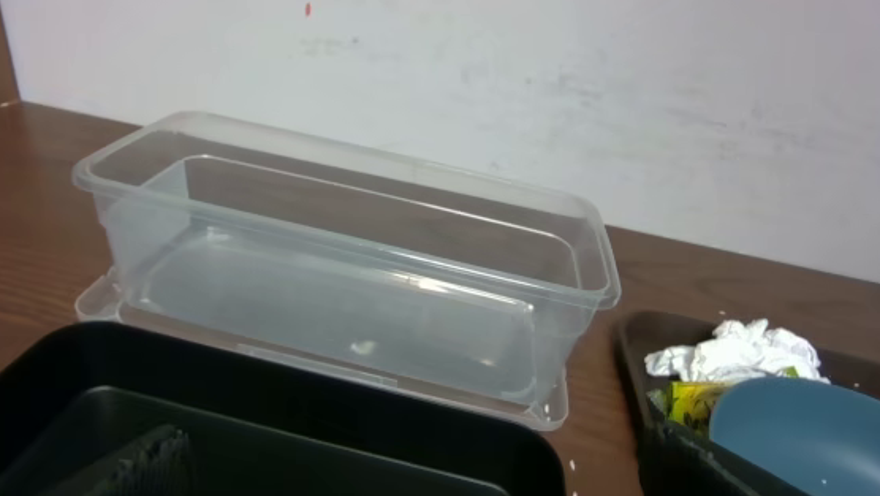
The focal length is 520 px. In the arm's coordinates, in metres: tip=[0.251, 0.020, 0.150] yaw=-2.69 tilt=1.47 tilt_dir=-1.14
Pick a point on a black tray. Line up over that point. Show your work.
Black tray: at (344, 466)
Spot straight below the gripper: below the image
Gap right in the image ≈ -0.005 m
Gap up in the image ≈ 0.115 m
Image right, in the arm's axes = (cos(yaw), sin(yaw)) = (cos(-2.69), sin(-2.69)) = (-0.900, -0.436)
Image up, in the arm's axes = (-sin(yaw), cos(yaw)) = (0.436, -0.900)
Move = gap right × image right + gap up × image up = -0.005 × (-0.900, -0.436) + 0.115 × (0.436, -0.900) = (0.055, -0.101) m
New position = tip + move = (0.251, 0.020) + (0.055, -0.101) = (0.306, -0.081) m
Distance to move = √(0.055² + (-0.101)²) = 0.115 m
Lined up to begin with (within 0.02 m)? 0.115 ≥ 0.02, so no
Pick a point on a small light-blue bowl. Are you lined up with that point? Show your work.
Small light-blue bowl: at (809, 428)
Spot straight below the gripper: below the image
Gap right in the image ≈ 0.280 m
Gap up in the image ≈ 0.156 m
Image right, in the arm's axes = (cos(yaw), sin(yaw)) = (cos(-2.69), sin(-2.69)) = (-0.900, -0.436)
Image up, in the arm's axes = (-sin(yaw), cos(yaw)) = (0.436, -0.900)
Move = gap right × image right + gap up × image up = 0.280 × (-0.900, -0.436) + 0.156 × (0.436, -0.900) = (-0.184, -0.262) m
New position = tip + move = (0.251, 0.020) + (-0.184, -0.262) = (0.067, -0.242) m
Distance to move = √((-0.184)² + (-0.262)²) = 0.320 m
Lined up (within 0.02 m)? 0.320 ≥ 0.02, so no
